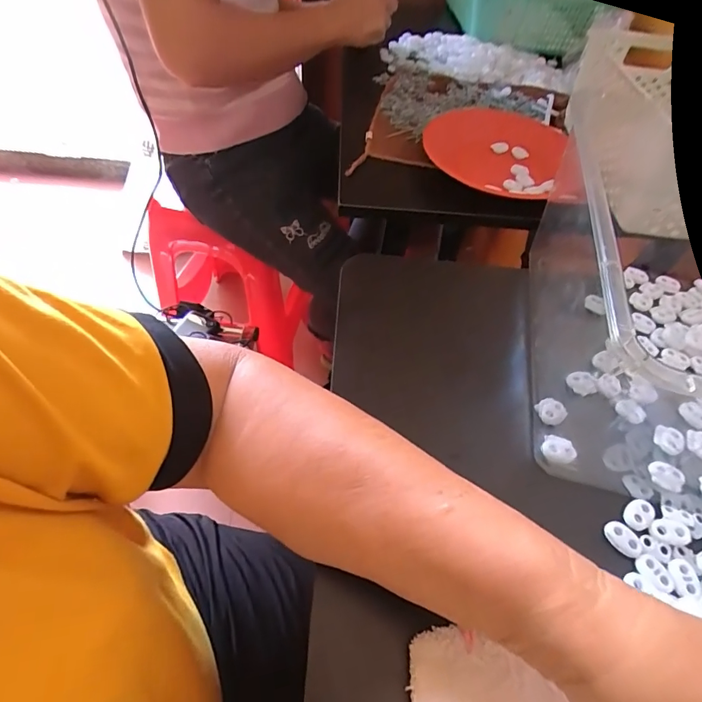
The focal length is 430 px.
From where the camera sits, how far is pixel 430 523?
192 millimetres

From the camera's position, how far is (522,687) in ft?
0.691

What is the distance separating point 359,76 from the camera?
780 millimetres

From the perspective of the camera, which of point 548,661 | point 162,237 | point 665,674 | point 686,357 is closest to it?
point 665,674

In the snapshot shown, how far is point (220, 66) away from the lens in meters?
0.602

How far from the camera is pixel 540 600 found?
16.3cm

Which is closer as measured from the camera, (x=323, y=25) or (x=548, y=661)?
(x=548, y=661)

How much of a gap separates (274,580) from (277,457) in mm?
242

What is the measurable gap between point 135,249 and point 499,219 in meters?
1.328

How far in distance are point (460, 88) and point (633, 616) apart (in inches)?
29.82

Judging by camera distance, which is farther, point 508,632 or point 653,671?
point 508,632

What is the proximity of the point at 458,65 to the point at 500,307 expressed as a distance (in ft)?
1.764

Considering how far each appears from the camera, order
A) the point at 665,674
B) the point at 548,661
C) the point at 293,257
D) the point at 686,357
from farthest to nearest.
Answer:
1. the point at 293,257
2. the point at 686,357
3. the point at 548,661
4. the point at 665,674

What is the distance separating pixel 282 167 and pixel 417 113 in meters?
0.296

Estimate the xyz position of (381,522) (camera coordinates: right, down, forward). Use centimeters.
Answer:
(1.4, 8.0, 20.2)

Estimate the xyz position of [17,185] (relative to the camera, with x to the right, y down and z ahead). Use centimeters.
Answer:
(-120.5, -60.0, 156.3)

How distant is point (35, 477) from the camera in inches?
7.10

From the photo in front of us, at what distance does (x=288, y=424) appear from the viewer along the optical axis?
0.236m

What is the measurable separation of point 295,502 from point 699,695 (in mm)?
165

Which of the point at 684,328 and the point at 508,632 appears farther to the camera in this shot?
the point at 684,328

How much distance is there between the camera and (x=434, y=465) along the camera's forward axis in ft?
0.715

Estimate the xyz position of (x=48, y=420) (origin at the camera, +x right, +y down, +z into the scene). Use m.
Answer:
(-0.124, 0.029, 0.177)

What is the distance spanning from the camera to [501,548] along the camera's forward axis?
0.580 ft
